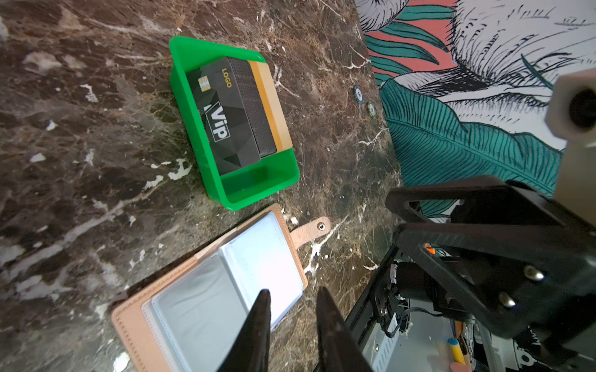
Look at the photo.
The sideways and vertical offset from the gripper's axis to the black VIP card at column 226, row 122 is 6 centimetres to the left and 5 centimetres up.
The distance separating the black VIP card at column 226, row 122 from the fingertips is 14 centimetres.
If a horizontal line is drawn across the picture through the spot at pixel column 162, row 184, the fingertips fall below it.
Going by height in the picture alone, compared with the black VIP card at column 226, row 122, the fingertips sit lower.
